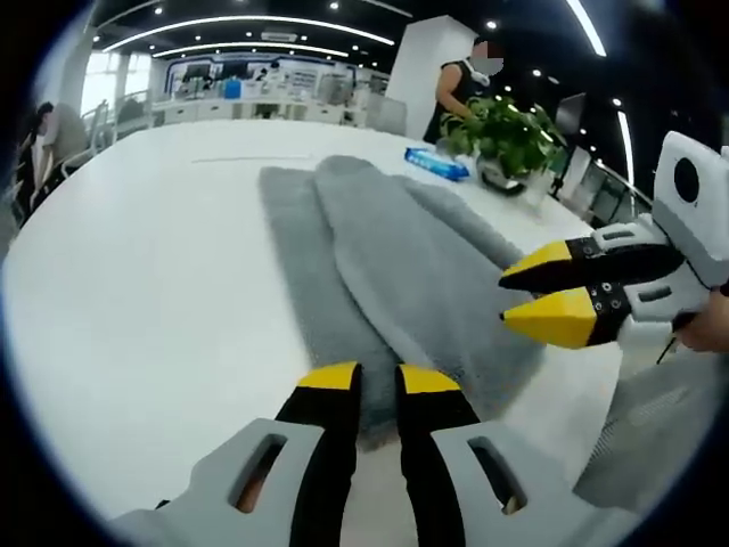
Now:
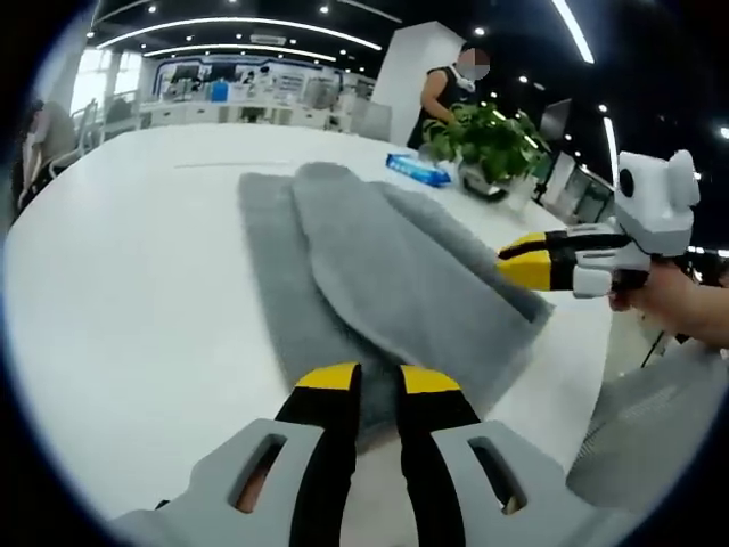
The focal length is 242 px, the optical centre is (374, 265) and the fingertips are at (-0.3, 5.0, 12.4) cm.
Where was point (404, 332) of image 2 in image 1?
[428, 328]
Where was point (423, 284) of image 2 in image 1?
[447, 278]
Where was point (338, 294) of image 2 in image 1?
[363, 289]
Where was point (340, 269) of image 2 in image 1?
[364, 263]
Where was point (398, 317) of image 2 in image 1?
[422, 313]
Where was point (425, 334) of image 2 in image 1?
[450, 330]
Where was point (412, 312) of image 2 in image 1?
[437, 308]
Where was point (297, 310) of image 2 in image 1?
[325, 303]
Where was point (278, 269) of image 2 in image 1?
[303, 262]
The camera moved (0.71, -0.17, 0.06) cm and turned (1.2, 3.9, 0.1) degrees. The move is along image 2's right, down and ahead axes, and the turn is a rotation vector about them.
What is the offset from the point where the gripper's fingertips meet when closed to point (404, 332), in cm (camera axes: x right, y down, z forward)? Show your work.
Same point in image 1: (428, 328)
Lens distortion: too large to triangulate
Depth by eye ≈ 14.8 cm
Right of the camera = (x - centre x) * depth / focal length = (404 - 374) * 14.8 / 242 = 1.8 cm
Down from the camera = (y - centre y) * depth / focal length = (332 - 265) * 14.8 / 242 = 4.1 cm
Offset = (right, down, depth) - fingertips = (1.8, 4.1, 14.8) - (-0.3, 5.0, 12.4) = (2.1, -0.9, 2.4) cm
If I closed now, would that point be between the fingertips? no
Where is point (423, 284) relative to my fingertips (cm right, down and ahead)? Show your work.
Same point in image 1: (447, 278)
Lens distortion: small
With the camera's turn undone = (447, 278) rotated by (-1.2, -3.9, -0.1) degrees = (429, 283)
Disparity in x = 429 - 423 = 6 px, too small to triangulate
Depth by eye ≈ 19.1 cm
Right of the camera = (x - centre x) * depth / focal length = (423 - 374) * 19.1 / 242 = 3.9 cm
Down from the camera = (y - centre y) * depth / focal length = (284 - 265) * 19.1 / 242 = 1.5 cm
Offset = (right, down, depth) - fingertips = (3.9, 1.5, 19.1) - (-0.3, 5.0, 12.4) = (4.2, -3.5, 6.7) cm
If I closed now, would that point be between the fingertips? no
